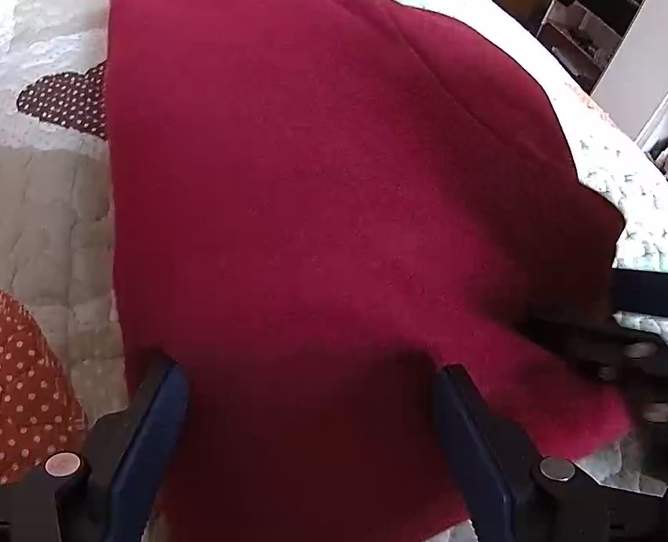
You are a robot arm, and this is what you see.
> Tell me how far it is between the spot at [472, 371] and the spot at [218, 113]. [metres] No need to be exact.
0.12
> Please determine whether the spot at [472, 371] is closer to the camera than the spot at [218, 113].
yep
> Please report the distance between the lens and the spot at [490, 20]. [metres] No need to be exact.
0.36
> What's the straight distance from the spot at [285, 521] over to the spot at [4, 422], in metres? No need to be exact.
0.08
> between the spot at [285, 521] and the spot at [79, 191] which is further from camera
spot at [79, 191]
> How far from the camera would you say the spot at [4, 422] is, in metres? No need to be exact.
0.10
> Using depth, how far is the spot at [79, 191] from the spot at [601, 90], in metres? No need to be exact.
1.51
